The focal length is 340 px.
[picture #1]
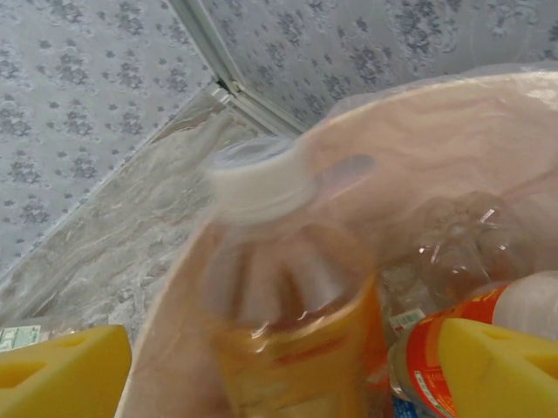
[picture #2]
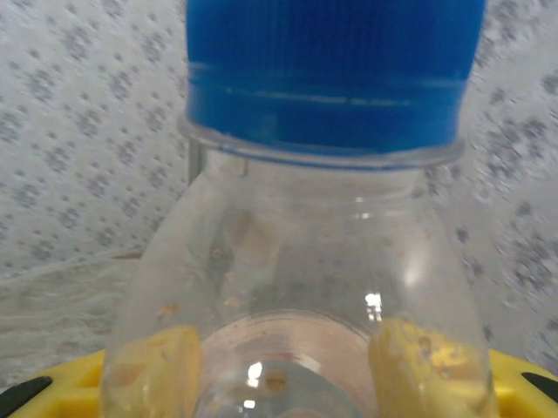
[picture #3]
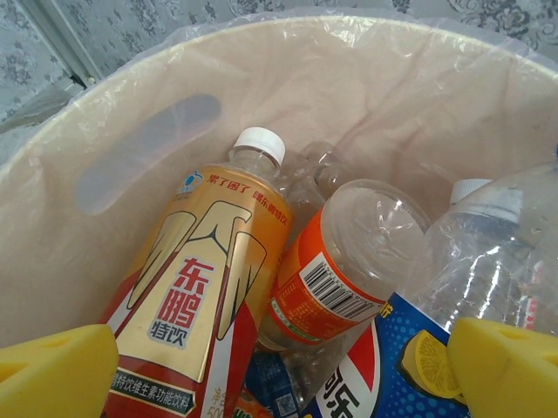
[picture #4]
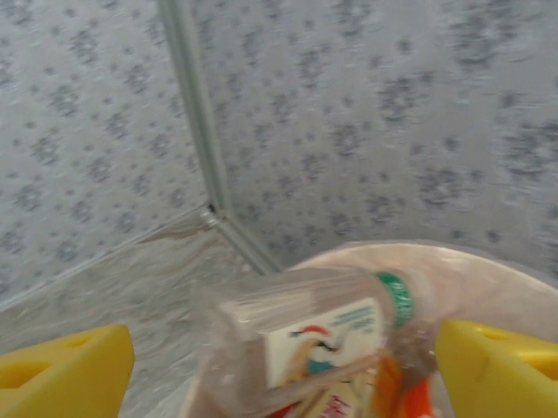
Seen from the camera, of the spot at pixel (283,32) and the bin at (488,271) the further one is the spot at pixel (283,32).
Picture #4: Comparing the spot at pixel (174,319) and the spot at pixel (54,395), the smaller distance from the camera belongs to the spot at pixel (54,395).
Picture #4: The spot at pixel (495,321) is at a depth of 0.243m.
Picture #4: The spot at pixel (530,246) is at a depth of 0.262m.
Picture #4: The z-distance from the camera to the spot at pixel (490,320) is 0.245m.
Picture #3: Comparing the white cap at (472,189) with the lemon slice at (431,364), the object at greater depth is the white cap.
